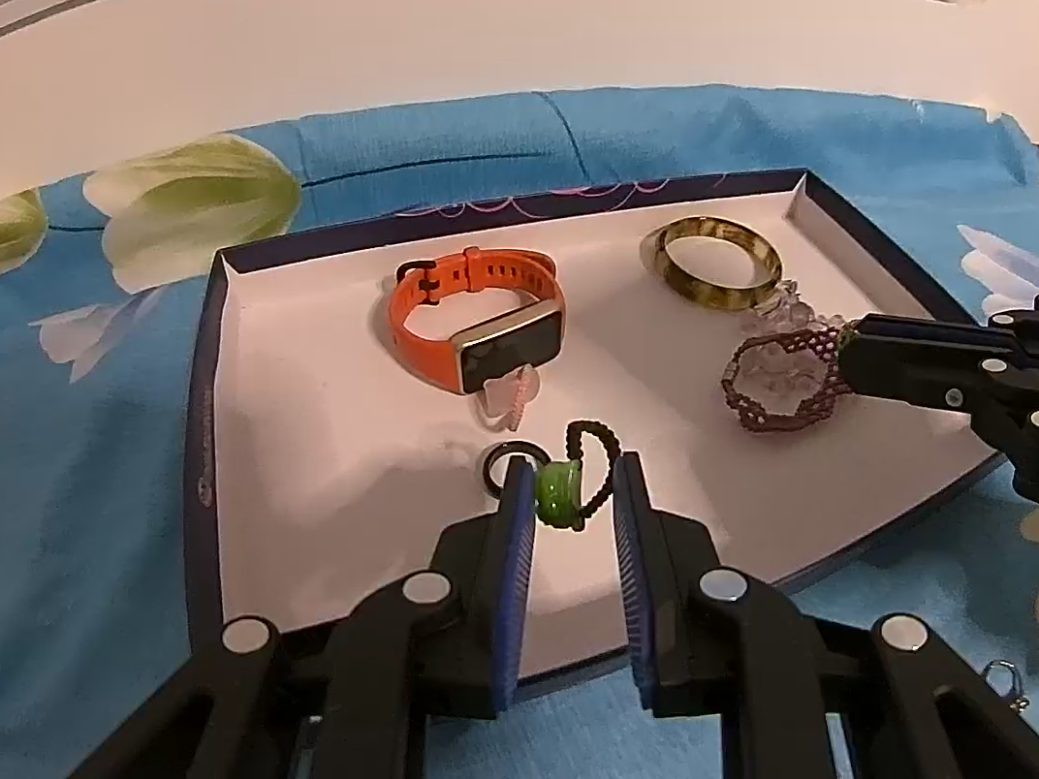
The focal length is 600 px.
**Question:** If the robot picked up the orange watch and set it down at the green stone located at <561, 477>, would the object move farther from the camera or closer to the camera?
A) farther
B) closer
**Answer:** B

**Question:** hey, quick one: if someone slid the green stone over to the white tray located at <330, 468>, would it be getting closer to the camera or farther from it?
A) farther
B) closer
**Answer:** A

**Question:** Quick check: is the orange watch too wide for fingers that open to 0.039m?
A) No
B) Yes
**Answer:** B

